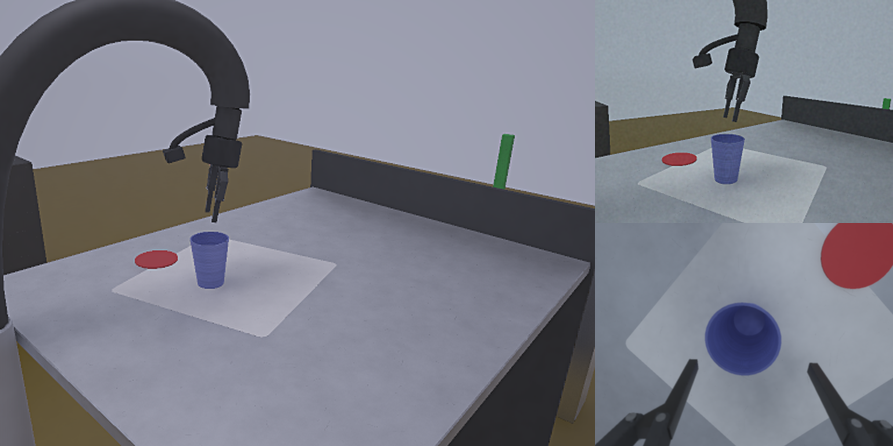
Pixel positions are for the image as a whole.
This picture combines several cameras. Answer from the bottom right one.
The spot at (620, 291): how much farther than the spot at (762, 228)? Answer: 5.2 cm
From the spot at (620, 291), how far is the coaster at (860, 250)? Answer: 38.3 cm
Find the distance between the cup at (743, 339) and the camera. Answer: 26.2 cm
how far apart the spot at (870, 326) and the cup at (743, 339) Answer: 19.9 cm
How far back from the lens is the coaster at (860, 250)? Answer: 22.3 cm
